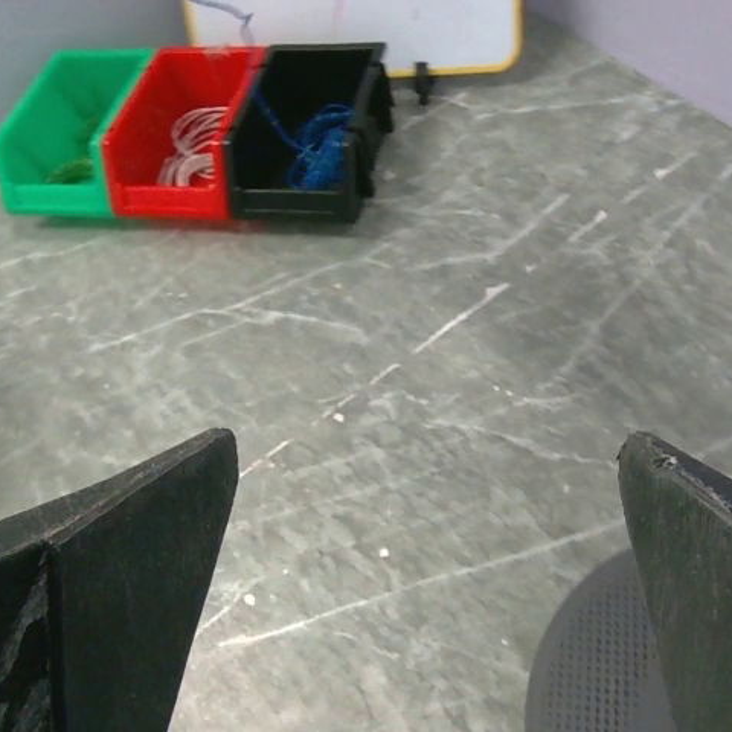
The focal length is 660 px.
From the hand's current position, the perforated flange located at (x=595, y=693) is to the right.
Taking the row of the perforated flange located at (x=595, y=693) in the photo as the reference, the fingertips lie above it.
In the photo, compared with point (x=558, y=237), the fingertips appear lower.
